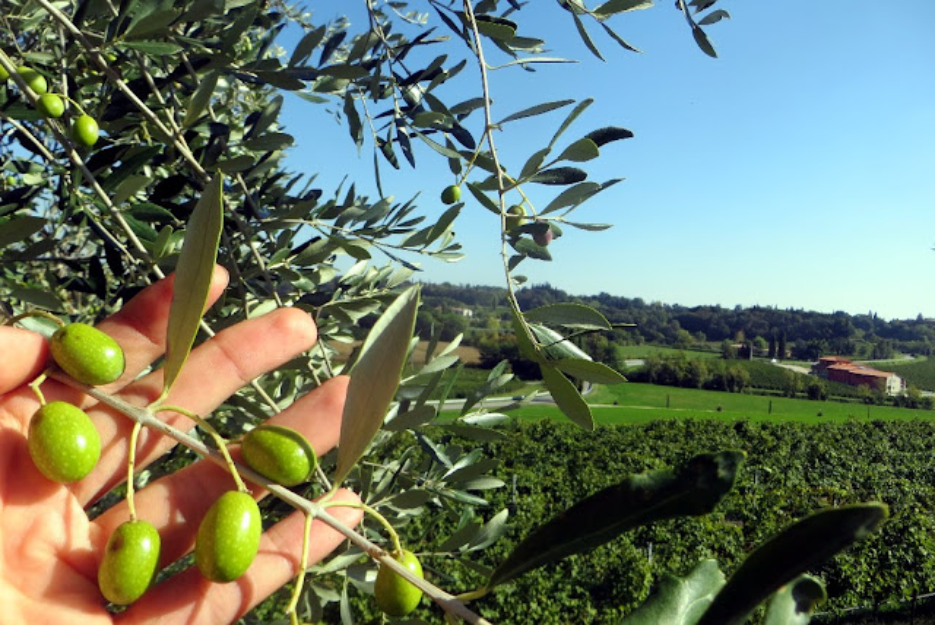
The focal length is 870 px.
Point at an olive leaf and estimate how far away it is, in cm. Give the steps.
Pixel: (624, 510)
Endpoints: (487, 583), (741, 460)
Span in pixels = sqrt((741 - 487)^2 + (583 - 460)^2) = 282 px
True span ≈ 5.6 cm
Depth = focal length * true span / span in pixels = 870 * 5.6 / 282 = 17.3 cm
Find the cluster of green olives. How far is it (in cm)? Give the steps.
Pixel: (221, 522)
Endpoints: (40, 408), (408, 612)
Span in pixels = sqrt((408 - 40)^2 + (612 - 408)^2) = 421 px
True span ≈ 11.3 cm
Depth = focal length * true span / span in pixels = 870 * 11.3 / 421 = 23.4 cm
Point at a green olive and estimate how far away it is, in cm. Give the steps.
Pixel: (228, 536)
Endpoints: (212, 580), (244, 492)
Span in pixels = sqrt((244 - 212)^2 + (580 - 492)^2) = 94 px
True span ≈ 2.4 cm
Depth = focal length * true span / span in pixels = 870 * 2.4 / 94 = 22.2 cm
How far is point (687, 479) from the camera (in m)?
0.170
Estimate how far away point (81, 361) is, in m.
0.255
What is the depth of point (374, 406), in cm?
21.3
